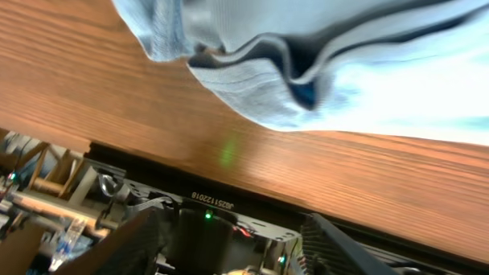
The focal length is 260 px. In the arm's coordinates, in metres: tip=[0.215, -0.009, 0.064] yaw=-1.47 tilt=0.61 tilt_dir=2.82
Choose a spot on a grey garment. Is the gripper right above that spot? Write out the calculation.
Grey garment: pixel (352, 58)
Going straight down, the gripper lands at: (269, 88)
Gap right in the picture: about 0.031 m
Gap up in the picture: about 0.027 m
Picture right, in the arm's axes = (cos(yaw), sin(yaw)) = (cos(-1.47), sin(-1.47)) = (0.101, -0.995)
Picture up, in the arm's axes = (-sin(yaw), cos(yaw)) = (0.995, 0.101)
Move = gap right * picture right + gap up * picture up = 0.031 * (0.101, -0.995) + 0.027 * (0.995, 0.101) = (0.030, -0.028) m
Target = tip + move = (0.215, -0.009) + (0.030, -0.028) = (0.245, -0.037) m
Length of the move = sqrt(0.030^2 + (-0.028)^2) = 0.041 m
Lined up (within 0.02 m)? 0.041 >= 0.02, so no
